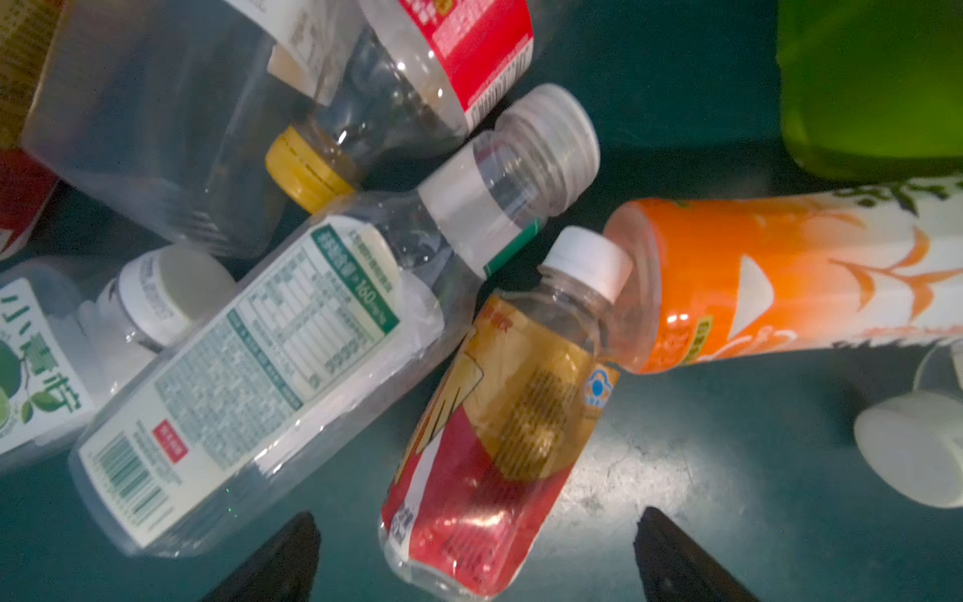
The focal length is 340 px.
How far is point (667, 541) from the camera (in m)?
0.078
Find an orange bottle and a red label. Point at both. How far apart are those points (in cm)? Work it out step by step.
Orange bottle: pixel (837, 268), depth ≈ 10.1 cm
Red label: pixel (175, 450), depth ≈ 10.7 cm
Offset across the image ≈ 21.1 cm
Depth offset = 10.7 − 10.1 = 0.6 cm
Total distance = √(offset across the image² + depth offset²) = √(21.1² + 0.6²) = 21.1 cm
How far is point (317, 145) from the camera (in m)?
0.117
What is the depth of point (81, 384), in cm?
13.1
